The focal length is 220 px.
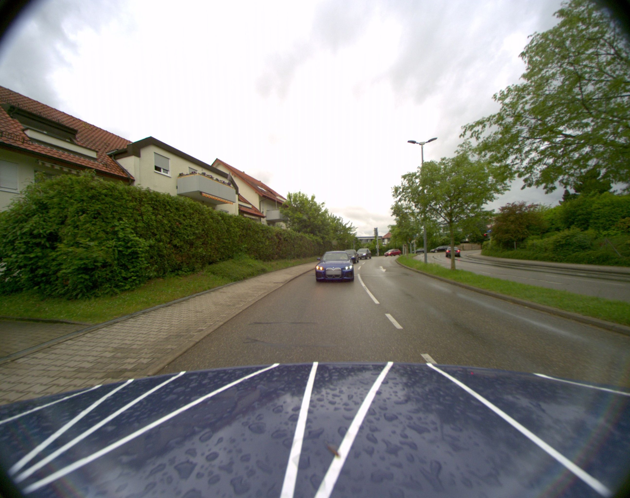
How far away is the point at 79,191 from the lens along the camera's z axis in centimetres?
582

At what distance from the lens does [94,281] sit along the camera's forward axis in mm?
5623

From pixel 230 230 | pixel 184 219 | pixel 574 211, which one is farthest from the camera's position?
pixel 574 211

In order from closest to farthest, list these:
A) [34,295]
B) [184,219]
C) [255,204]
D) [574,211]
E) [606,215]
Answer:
[34,295], [184,219], [606,215], [574,211], [255,204]

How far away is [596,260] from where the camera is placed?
13791 millimetres

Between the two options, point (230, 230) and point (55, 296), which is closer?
point (55, 296)

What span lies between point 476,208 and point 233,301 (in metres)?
11.1

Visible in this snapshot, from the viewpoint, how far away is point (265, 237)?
15.7 metres

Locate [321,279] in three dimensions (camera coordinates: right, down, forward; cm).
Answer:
(27, 137, 1092)

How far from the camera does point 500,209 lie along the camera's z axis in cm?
2390

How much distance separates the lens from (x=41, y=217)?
5965mm

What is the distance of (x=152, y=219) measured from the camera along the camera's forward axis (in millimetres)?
7460

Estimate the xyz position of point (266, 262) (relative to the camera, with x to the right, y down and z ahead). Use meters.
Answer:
(-3.63, 0.83, 16.36)

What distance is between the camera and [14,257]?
5.73m

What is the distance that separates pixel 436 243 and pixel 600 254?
166 ft

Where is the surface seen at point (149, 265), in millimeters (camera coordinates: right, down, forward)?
(-5527, 467, 7322)

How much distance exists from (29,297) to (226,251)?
6.79 m

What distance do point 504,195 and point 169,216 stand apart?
43.8 ft

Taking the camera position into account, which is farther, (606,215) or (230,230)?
(606,215)

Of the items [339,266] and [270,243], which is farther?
[270,243]

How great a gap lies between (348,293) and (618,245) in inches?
753

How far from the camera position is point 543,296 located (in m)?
6.22

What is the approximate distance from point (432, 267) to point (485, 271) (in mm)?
3174
